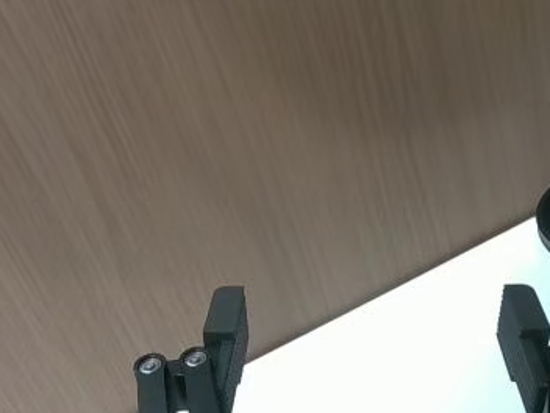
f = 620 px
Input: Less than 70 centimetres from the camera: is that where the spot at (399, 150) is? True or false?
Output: True.
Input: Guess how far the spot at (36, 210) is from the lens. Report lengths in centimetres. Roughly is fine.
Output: Around 35 centimetres.
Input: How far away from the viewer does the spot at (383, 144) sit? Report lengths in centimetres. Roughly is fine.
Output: Around 41 centimetres.
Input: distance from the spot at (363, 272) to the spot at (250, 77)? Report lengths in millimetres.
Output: Around 163 millimetres.
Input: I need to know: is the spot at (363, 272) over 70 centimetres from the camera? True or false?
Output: False.
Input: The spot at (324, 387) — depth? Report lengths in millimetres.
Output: Around 382 millimetres.
